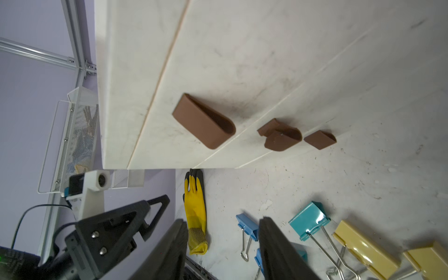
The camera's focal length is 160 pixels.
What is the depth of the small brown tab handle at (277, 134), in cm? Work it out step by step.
Actual size ≈ 2.7 cm
Edges: (265, 142), (292, 127)
Size in pixels = √((292 − 265)² + (142 − 127)²) = 31 px
Distance from the camera = focal length × actual size / size in pixels = 160 × 2.7 / 31 = 13.9 cm
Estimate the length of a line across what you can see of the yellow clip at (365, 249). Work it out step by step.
Actual size ≈ 2.5 cm
Edges: (358, 259), (372, 241)
Size in pixels = √((372 − 358)² + (259 − 241)²) = 23 px
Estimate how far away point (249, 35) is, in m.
0.06
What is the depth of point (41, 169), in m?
0.54
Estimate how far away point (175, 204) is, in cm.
68.3
